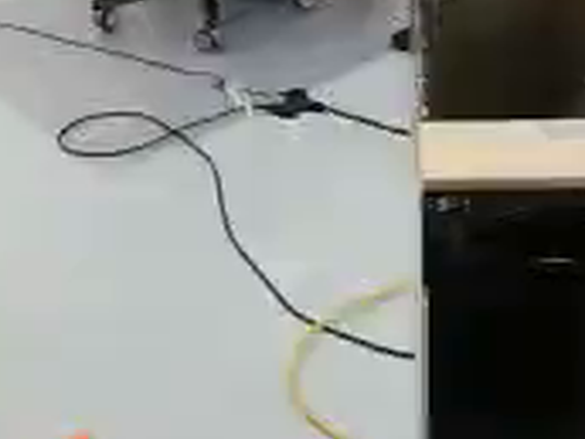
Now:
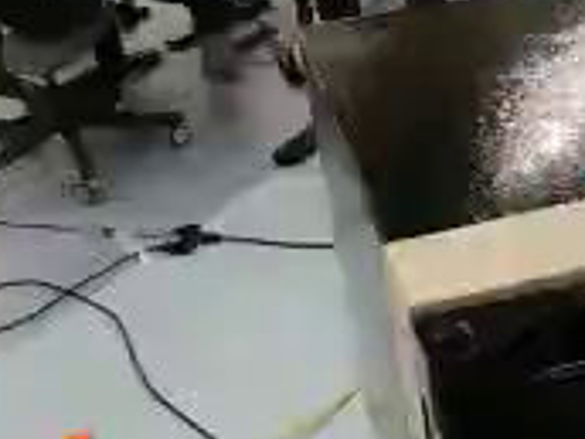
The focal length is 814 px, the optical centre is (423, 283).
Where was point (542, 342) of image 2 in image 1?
[544, 235]
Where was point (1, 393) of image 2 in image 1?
[99, 212]
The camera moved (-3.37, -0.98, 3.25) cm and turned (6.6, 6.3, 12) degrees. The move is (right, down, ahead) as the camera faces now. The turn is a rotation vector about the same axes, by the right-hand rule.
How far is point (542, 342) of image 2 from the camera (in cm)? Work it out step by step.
In image 1: (544, 235)
Lens distortion: small
Corrected for the turn = (544, 235) rotated by (-6.6, -6.3, -12) degrees = (451, 314)
Shift in x = 451 - 542 = -91 px
Pixels from centre = 451 - 423 = 28 px
Depth = (focal length * move right - pixels from centre * move ahead) / shift = (814 * (-3.37) - 28 * 3.25) / (-91) = (-2743.18 - 91) / (-91) = -2834.18 / (-91) = 31.1 cm
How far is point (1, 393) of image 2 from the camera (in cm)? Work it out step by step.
In image 1: (99, 212)
Lens distortion: small
Corrected for the turn = (99, 212) rotated by (-6.6, -6.3, -12) degrees = (-8, 386)
Shift in x = -8 - 1 = -9 px, too small to triangulate
Depth by eye ≈ 154.4 cm
